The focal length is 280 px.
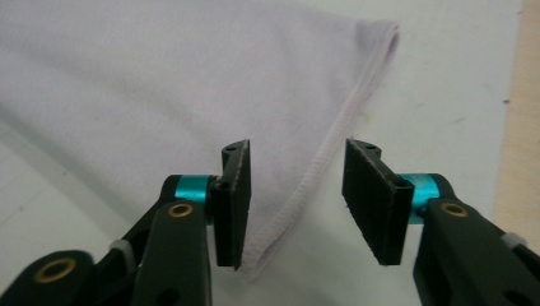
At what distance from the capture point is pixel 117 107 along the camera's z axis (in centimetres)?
17.9

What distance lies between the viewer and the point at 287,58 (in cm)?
20.5

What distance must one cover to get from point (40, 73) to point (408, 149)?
0.260 m

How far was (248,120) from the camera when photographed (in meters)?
0.168

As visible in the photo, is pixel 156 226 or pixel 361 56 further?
pixel 361 56

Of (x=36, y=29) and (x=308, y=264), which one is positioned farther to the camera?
(x=36, y=29)

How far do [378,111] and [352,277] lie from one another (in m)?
0.100

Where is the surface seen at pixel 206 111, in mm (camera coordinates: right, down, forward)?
(-39, -26, 174)

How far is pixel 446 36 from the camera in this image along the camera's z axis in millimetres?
216

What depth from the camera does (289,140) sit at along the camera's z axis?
15.7 cm

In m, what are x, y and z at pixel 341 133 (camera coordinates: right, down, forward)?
(0.041, -0.011, 0.159)

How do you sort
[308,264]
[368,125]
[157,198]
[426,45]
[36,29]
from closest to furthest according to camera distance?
[308,264] < [157,198] < [368,125] < [426,45] < [36,29]

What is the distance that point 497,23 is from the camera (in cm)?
22.5

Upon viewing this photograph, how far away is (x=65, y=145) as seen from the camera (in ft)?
0.525

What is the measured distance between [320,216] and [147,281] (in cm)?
9.3

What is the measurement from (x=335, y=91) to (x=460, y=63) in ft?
0.317

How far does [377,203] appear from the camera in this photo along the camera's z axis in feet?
0.249

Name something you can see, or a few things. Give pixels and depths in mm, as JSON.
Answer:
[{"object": "towel", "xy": [158, 89], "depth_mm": 188}]
